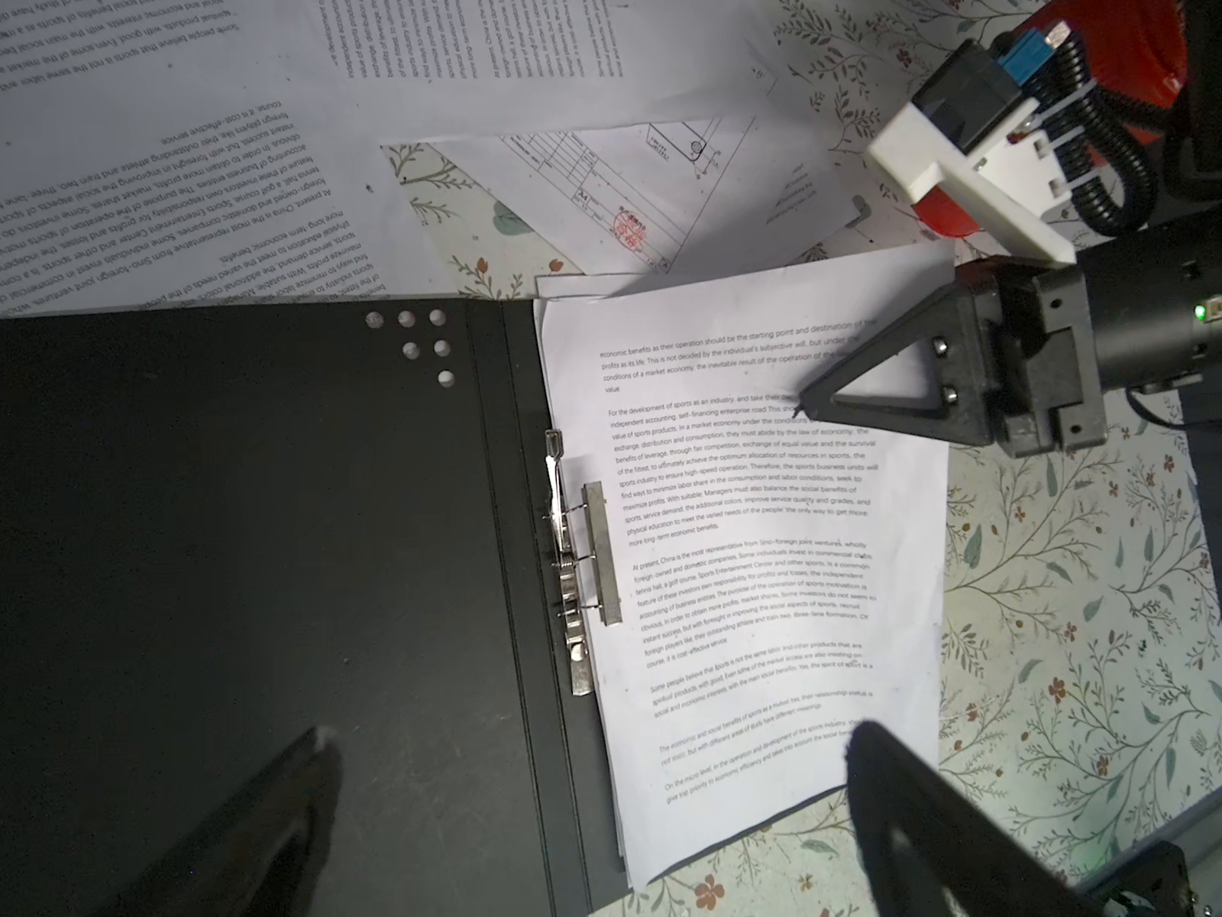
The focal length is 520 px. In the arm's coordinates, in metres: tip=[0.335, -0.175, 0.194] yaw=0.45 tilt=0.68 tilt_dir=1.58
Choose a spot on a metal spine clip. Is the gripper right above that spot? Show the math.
Metal spine clip: at (579, 651)
Where the gripper would land: (473, 616)
Error right in the picture ≈ 0.057 m
Error up in the picture ≈ -0.021 m
Picture right, in the arm's axes = (cos(yaw), sin(yaw)) = (cos(0.45), sin(0.45)) = (0.900, 0.435)
Picture up, in the arm's axes = (-sin(yaw), cos(yaw)) = (-0.435, 0.900)
Move = error right * picture right + error up * picture up = 0.057 * (0.900, 0.435) + (-0.021) * (-0.435, 0.900) = (0.060, 0.006) m
Goal = tip + move = (0.335, -0.175) + (0.060, 0.006) = (0.395, -0.169) m
Length of the move = sqrt(0.060^2 + 0.006^2) = 0.060 m
Lined up (within 0.02 m)? 0.060 >= 0.02, so no
